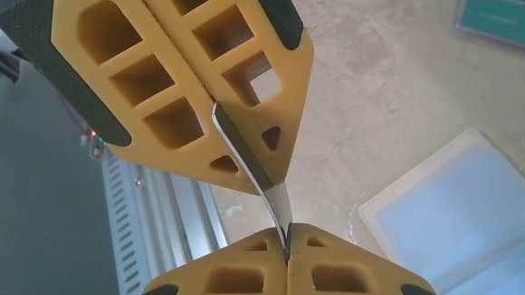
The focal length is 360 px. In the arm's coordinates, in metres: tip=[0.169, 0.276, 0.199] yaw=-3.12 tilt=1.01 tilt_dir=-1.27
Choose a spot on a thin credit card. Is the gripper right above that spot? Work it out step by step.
Thin credit card: pixel (279, 203)
Where the gripper would land: (402, 278)
Offset right in the picture ~ 0.001 m
Offset up in the picture ~ 0.008 m
Picture right, in the arm's axes = (cos(yaw), sin(yaw)) = (cos(-3.12), sin(-3.12)) = (-1.000, -0.022)
Picture up, in the arm's axes = (-sin(yaw), cos(yaw)) = (0.022, -1.000)
Move = offset right * picture right + offset up * picture up = 0.001 * (-1.000, -0.022) + 0.008 * (0.022, -1.000) = (-0.001, -0.008) m
Goal = tip + move = (0.169, 0.276) + (-0.001, -0.008) = (0.168, 0.268) m
Distance to move = sqrt((-0.001)**2 + (-0.008)**2) = 0.008 m
Lined up (within 0.02 m)? 0.008 < 0.02, so yes
